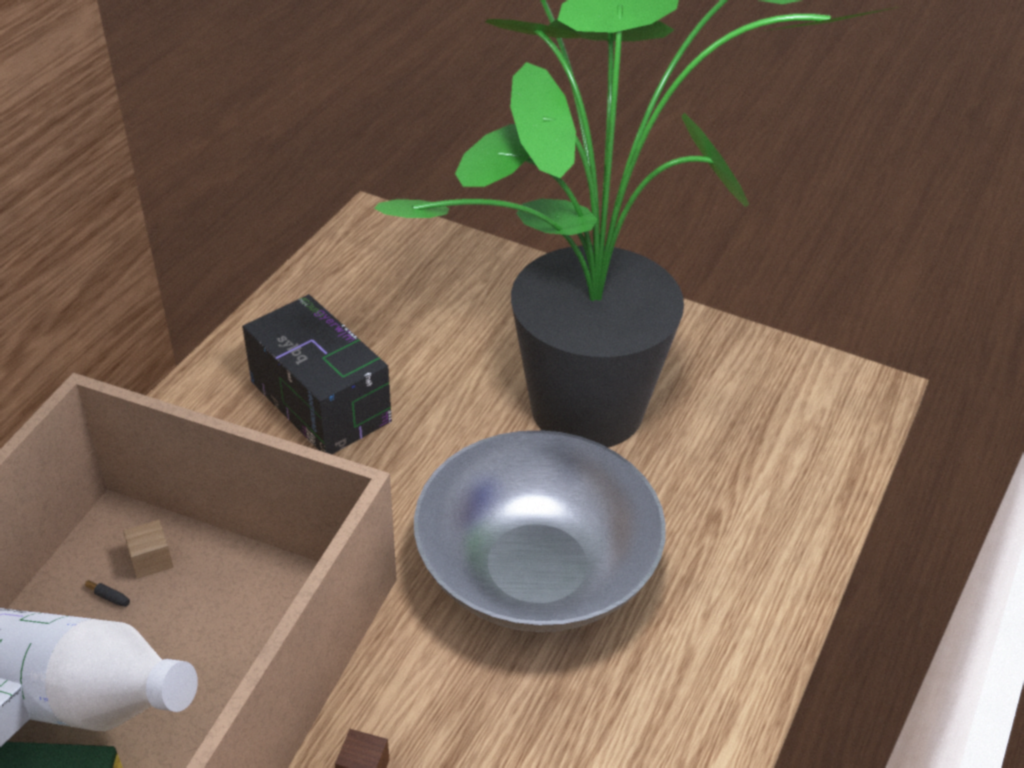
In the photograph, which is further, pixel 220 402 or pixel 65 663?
pixel 220 402

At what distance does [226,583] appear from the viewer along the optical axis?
3.147 feet

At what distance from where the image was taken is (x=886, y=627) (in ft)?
6.869

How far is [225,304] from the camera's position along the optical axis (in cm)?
264.0

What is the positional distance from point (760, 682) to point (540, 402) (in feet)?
0.942

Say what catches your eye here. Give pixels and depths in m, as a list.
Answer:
- box (318, 374): 1.033 m
- bowl (539, 530): 1.002 m

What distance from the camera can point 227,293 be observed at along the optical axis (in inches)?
104.95

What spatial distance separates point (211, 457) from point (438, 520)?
0.576 ft

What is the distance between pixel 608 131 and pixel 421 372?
300 mm

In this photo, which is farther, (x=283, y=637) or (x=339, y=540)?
(x=339, y=540)

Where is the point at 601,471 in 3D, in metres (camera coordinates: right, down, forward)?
(0.070, 0.069, 1.005)

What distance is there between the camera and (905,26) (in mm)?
3565

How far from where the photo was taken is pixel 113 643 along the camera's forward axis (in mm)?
788

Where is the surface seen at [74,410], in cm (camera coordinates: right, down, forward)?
(-32.5, 2.0, 95.0)

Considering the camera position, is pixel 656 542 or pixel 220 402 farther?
pixel 220 402

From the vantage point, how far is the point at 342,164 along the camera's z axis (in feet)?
9.892

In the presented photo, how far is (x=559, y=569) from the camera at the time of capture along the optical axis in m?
0.975

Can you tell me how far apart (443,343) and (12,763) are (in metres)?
0.514
